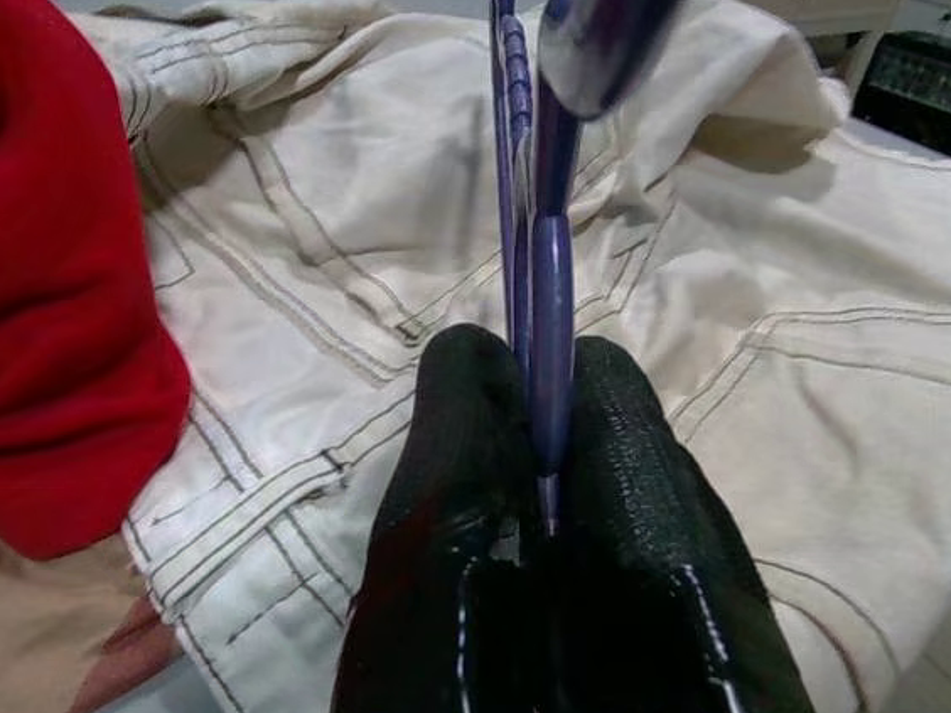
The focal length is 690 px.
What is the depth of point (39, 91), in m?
0.166
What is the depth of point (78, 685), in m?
0.148
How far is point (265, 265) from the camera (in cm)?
25.4
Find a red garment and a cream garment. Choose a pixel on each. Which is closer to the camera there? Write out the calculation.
Red garment: at (64, 385), depth ~ 16.7 cm
Cream garment: at (806, 292), depth ~ 27.1 cm
Depths: 16.7 < 27.1
Answer: red garment
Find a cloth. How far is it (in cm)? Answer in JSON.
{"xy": [49, 639], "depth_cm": 15.3}
